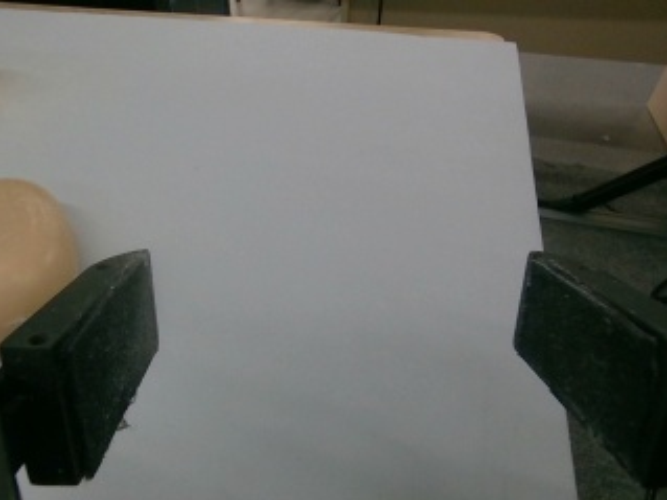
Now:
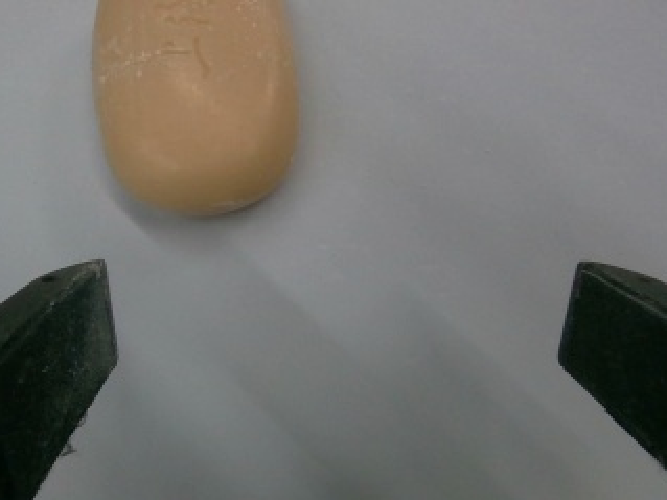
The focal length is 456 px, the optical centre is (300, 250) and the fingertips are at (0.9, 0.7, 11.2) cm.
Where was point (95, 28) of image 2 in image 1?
out of view
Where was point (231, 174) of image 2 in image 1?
[13, 298]
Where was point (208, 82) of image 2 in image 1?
out of view
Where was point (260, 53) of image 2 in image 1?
[33, 220]
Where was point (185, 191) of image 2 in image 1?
out of view
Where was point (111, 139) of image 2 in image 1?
out of view
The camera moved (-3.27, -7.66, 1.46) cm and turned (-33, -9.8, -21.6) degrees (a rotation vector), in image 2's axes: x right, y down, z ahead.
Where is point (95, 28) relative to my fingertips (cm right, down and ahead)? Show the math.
Match in image 1: out of view, so can't triangulate
Depth by eye ~ 12.7 cm
Right of the camera = (x - centre x) * depth / focal length = (95 - 300) * 12.7 / 456 = -5.7 cm
Down from the camera = (y - centre y) * depth / focal length = (28 - 250) * 12.7 / 456 = -6.2 cm
From the fingertips = (right, down, depth) - fingertips = (-5.7, -6.2, 12.7) - (0.9, 0.7, 11.2) = (-6.6, -6.9, 1.5) cm
Would closing now pinch that exact spot? no
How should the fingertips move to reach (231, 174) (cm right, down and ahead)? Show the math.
Match in image 1: (13, 298)
Lens distortion: small
Without the rotation = (13, 298) rotated by (33, 9.8, 21.6) degrees = (127, -79)
Parallax in y = -79 - 174 = -253 px
Pixels from centre = -79 - 250 = -329 px
Depth = (focal length * move down - pixels from centre * move ahead) / parallax = (456 * (-7.66) - (-329) * 1.46) / (-253) = (-3492.96 - (-480.34)) / (-253) = -3012.62 / (-253) = 11.9 cm
Right of the camera = (x - centre x) * depth / focal length = (231 - 300) * 11.9 / 456 = -1.8 cm
Down from the camera = (y - centre y) * depth / focal length = (174 - 250) * 11.9 / 456 = -2.0 cm
From the fingertips = (right, down, depth) - fingertips = (-1.8, -2.0, 11.9) - (0.9, 0.7, 11.2) = (-2.7, -2.7, 0.7) cm
Would closing now pinch that exact spot? no
